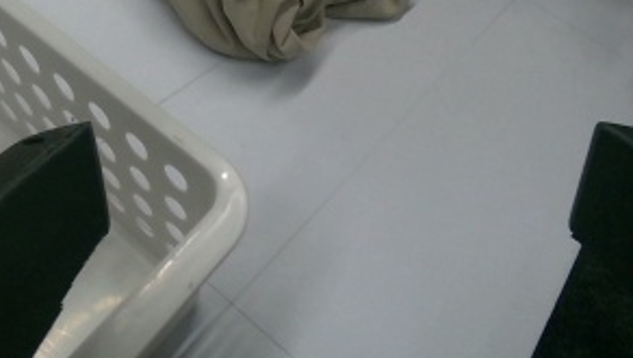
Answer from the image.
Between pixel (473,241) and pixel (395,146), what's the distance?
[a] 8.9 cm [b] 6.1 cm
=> b
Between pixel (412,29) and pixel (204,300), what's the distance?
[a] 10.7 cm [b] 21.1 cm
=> b
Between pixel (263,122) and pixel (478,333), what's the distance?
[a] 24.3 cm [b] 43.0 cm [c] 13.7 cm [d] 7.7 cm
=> c
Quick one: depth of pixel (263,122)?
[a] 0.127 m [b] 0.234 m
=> b
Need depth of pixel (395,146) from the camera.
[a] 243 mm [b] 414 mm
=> a
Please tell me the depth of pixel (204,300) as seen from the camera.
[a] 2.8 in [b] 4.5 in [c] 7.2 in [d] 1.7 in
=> c
